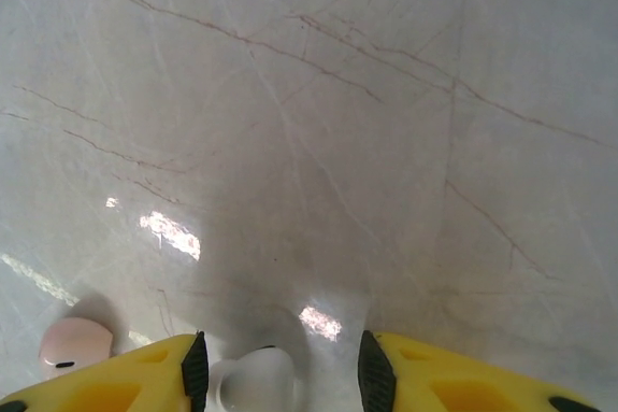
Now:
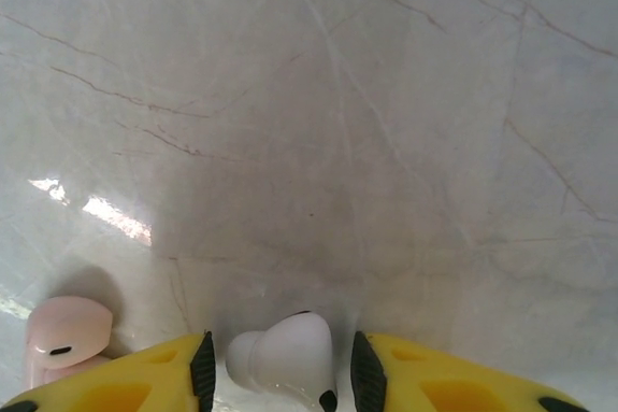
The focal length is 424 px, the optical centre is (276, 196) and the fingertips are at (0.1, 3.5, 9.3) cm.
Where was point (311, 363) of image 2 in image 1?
[273, 393]
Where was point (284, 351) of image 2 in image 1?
[251, 380]
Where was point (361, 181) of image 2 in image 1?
[317, 231]
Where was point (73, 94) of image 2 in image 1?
[80, 151]
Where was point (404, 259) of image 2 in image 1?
[362, 305]
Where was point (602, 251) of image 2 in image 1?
[555, 307]
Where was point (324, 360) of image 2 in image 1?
[285, 392]
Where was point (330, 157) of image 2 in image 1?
[289, 210]
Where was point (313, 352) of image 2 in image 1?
[276, 383]
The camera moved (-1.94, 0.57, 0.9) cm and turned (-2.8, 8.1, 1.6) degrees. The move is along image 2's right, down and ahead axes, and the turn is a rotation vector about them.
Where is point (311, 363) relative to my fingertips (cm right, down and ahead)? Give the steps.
Match in image 1: (273, 393)
Lens distortion: small
Without the rotation = (273, 393) rotated by (2.8, -8.1, -1.6) degrees = (218, 371)
Parallax in x = 218 - 311 = -93 px
Pixels from centre = 218 - 276 = -58 px
Depth = (focal length * move right - pixels from centre * move ahead) / parallax = (424 * (-1.94) - (-58) * 0.9) / (-93) = (-822.56 - (-52.2)) / (-93) = -770.36 / (-93) = 8.3 cm
Right of the camera = (x - centre x) * depth / focal length = (311 - 276) * 8.3 / 424 = 0.7 cm
Down from the camera = (y - centre y) * depth / focal length = (363 - 196) * 8.3 / 424 = 3.3 cm
From the fingertips = (right, down, depth) - fingertips = (0.7, 3.3, 8.3) - (0.1, 3.5, 9.3) = (0.6, -0.2, -1.0) cm
Would the fingertips close on that exact spot? yes
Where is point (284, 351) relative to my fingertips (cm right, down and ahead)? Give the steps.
Match in image 1: (251, 380)
Lens distortion: small
Without the rotation = (251, 380) rotated by (2.8, -8.1, -1.6) degrees = (196, 360)
Parallax in x = 196 - 284 = -88 px
Pixels from centre = 196 - 276 = -80 px
Depth = (focal length * move right - pixels from centre * move ahead) / parallax = (424 * (-1.94) - (-80) * 0.9) / (-88) = (-822.56 - (-72)) / (-88) = -750.56 / (-88) = 8.5 cm
Right of the camera = (x - centre x) * depth / focal length = (284 - 276) * 8.5 / 424 = 0.2 cm
Down from the camera = (y - centre y) * depth / focal length = (351 - 196) * 8.5 / 424 = 3.1 cm
From the fingertips = (right, down, depth) - fingertips = (0.2, 3.1, 8.5) - (0.1, 3.5, 9.3) = (0.1, -0.4, -0.8) cm
Would the fingertips close on that exact spot? yes
